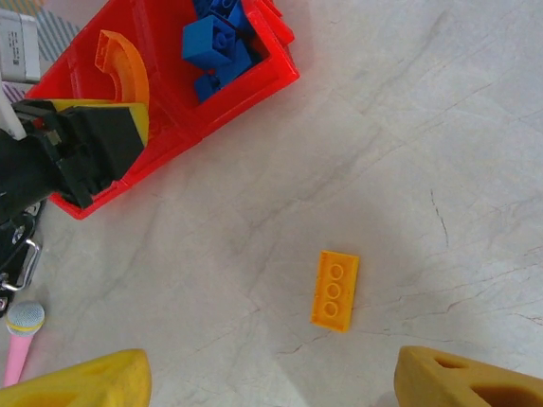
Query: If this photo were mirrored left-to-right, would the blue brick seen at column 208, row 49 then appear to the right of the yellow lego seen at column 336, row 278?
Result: yes
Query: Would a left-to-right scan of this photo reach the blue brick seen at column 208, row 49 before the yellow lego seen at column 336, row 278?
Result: yes
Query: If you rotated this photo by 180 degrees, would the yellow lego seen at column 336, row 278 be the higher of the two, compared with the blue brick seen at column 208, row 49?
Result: yes
